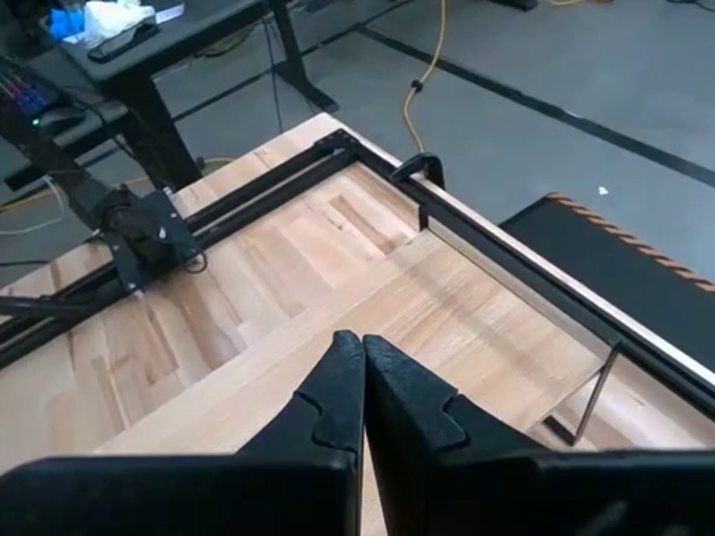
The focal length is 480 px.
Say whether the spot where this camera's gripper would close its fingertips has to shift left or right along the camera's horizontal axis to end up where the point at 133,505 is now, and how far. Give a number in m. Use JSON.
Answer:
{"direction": "left", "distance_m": 0.019}

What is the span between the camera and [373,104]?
2635 mm

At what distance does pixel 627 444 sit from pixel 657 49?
268.3 cm

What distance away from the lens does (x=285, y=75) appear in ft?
9.804

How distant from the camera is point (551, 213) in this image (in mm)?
1873

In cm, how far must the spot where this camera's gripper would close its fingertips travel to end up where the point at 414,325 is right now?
30.5

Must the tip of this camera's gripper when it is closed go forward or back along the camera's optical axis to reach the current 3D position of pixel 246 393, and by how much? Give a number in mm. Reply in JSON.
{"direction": "forward", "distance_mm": 284}

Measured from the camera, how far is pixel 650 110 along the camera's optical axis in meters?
2.188

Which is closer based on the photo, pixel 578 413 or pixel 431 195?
pixel 578 413

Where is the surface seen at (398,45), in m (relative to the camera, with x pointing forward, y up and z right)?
(3.051, 1.409, 0.254)

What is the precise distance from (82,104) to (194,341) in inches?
27.10

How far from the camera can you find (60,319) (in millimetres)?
674

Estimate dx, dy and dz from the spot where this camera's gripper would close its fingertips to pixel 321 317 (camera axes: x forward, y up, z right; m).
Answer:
(0.323, -0.026, -0.036)

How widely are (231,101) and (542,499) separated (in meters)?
3.121

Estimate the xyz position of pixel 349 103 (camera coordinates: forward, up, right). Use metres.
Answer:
(2.693, 0.923, -0.050)

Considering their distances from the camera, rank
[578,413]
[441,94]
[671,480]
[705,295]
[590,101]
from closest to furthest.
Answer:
[671,480], [578,413], [705,295], [590,101], [441,94]

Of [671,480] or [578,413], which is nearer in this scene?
[671,480]

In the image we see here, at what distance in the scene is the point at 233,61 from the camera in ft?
10.581

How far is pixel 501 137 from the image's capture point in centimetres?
225.1

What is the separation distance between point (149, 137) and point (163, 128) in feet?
0.127

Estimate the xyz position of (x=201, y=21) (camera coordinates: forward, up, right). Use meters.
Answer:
(1.031, 0.545, -0.344)

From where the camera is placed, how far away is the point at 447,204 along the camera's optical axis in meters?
0.685

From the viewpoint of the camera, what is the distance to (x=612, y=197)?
1903mm

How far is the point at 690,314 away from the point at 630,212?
479mm

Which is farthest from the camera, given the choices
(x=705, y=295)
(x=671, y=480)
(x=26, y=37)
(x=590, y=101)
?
(x=590, y=101)

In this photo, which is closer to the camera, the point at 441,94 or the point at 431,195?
the point at 431,195

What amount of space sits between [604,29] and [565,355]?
2.953 meters
